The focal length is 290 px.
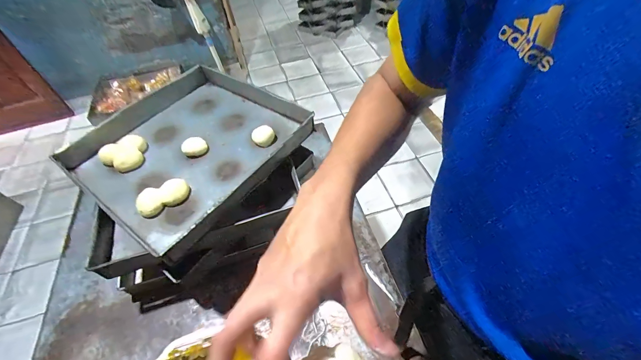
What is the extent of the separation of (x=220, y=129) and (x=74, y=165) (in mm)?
368

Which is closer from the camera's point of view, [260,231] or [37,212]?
[260,231]

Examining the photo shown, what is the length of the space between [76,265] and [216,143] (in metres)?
0.519

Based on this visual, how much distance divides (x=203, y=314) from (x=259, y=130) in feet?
1.498

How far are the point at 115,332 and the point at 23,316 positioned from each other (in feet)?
5.168

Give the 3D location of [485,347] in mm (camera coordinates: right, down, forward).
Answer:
(211, 214, 373)

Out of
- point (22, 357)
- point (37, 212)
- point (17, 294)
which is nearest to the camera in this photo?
point (22, 357)

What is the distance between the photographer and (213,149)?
75.7 centimetres

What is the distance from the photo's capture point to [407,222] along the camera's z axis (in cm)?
67.0

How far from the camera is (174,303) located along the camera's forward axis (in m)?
0.700

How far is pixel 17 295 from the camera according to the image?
168.6cm

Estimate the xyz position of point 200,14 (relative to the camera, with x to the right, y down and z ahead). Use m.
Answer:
(-0.955, -1.312, 2.317)

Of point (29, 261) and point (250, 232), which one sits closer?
point (250, 232)

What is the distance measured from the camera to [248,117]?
840 mm

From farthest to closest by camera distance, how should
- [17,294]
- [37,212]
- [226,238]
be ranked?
1. [37,212]
2. [17,294]
3. [226,238]

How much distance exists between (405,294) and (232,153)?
20.58 inches

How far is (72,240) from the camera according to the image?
0.858 meters

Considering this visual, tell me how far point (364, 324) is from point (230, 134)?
66.5cm

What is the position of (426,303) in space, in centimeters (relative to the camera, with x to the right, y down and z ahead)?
(21.8, 25.3, 59.9)

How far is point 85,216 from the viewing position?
0.864 metres

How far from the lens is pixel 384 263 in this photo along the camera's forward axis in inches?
28.34

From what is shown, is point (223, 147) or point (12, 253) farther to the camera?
point (12, 253)

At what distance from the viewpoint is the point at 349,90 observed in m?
2.711
